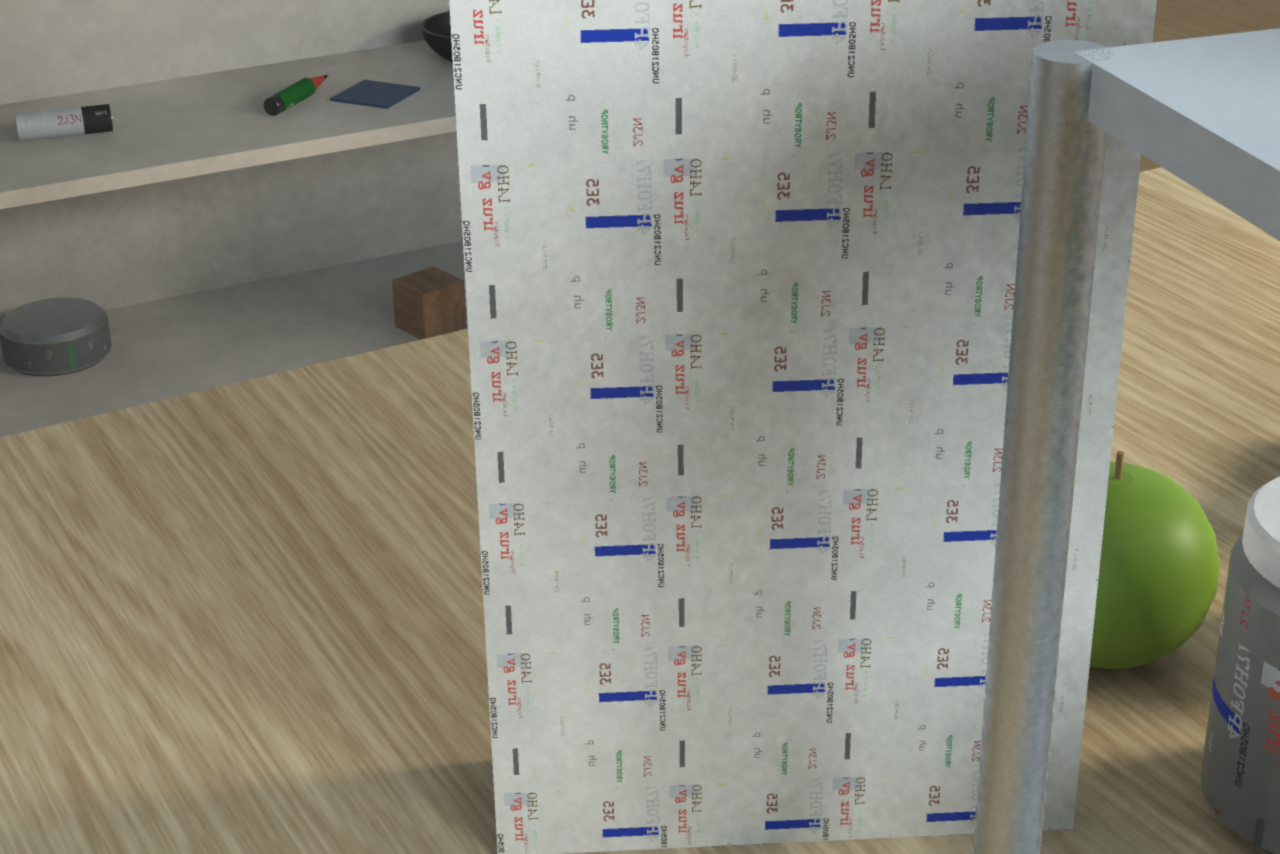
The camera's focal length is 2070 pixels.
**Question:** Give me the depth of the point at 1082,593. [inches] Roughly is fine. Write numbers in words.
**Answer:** Twenty-five inches

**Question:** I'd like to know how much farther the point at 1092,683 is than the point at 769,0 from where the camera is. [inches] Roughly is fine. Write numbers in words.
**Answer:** Eight inches

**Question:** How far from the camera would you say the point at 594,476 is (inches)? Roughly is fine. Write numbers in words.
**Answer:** Twenty-four inches

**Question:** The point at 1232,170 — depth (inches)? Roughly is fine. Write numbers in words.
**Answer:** Sixteen inches

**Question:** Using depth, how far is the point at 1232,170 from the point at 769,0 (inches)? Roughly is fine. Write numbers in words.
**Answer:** Seven inches

